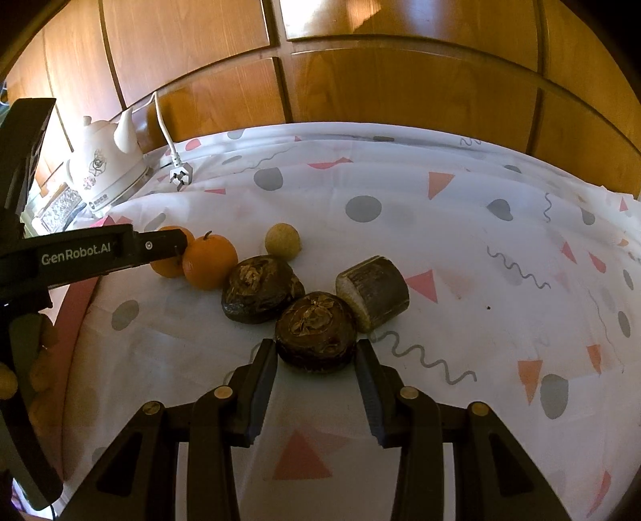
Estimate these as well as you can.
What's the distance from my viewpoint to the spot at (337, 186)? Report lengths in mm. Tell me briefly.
From where the picture was taken, the spot at (337, 186) is about 211mm away.
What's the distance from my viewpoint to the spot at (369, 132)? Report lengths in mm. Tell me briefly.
From where the picture was taken, the spot at (369, 132) is about 293mm away.
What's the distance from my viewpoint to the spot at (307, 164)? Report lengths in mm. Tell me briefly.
From where the picture was taken, the spot at (307, 164) is about 213mm away.
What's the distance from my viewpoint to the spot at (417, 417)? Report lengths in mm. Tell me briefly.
From where the picture was taken, the spot at (417, 417) is about 64mm away.
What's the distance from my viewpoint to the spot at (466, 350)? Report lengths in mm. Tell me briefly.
From where the picture was taken, the spot at (466, 350) is about 114mm away.
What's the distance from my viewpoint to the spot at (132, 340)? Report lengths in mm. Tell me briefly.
From where the picture was taken, the spot at (132, 340) is about 135mm away.
